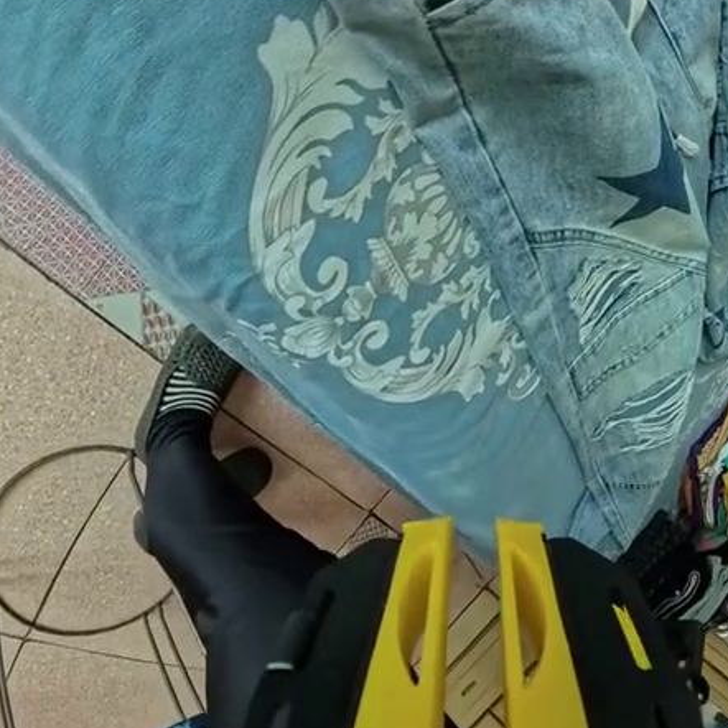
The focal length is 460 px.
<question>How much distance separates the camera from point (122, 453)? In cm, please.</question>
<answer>85.8 centimetres</answer>
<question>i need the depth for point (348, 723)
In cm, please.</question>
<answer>5.9 centimetres</answer>
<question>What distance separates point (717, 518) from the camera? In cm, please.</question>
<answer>98.6 centimetres</answer>
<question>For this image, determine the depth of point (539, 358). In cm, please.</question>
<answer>42.6 centimetres</answer>
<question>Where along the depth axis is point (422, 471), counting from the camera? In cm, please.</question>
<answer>39.1 centimetres</answer>
